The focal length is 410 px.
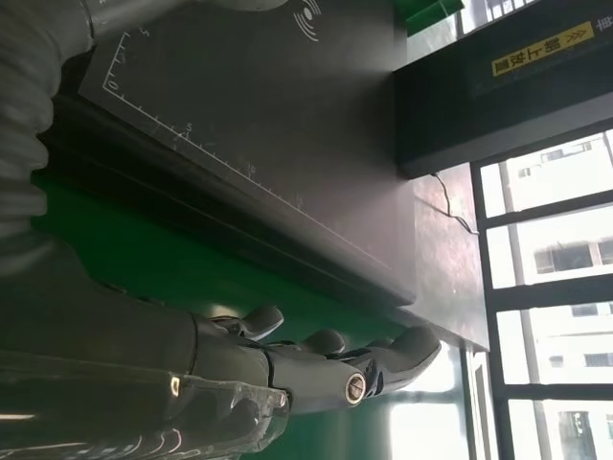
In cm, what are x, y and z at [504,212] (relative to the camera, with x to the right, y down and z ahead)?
(104.6, -9.3, 211.9)

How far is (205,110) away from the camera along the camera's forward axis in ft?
0.76

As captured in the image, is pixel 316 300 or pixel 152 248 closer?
pixel 152 248

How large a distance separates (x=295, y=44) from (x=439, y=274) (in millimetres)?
322

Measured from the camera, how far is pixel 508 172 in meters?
2.19

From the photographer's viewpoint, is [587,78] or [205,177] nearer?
[205,177]

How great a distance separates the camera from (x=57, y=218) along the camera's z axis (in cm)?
22.0

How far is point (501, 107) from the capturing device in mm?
352

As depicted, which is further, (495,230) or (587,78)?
(495,230)

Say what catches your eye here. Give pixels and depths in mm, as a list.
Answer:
- platform (288, 144): 283 mm

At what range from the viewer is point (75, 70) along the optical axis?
181 millimetres

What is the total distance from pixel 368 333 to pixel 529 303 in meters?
1.76

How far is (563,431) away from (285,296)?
1.82m

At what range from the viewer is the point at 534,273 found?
192.5 centimetres

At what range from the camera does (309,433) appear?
1.124ft

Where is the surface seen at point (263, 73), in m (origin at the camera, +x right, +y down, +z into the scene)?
(-0.028, -0.104, 0.278)

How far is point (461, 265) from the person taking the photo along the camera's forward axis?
0.57 meters

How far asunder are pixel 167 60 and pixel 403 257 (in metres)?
0.26
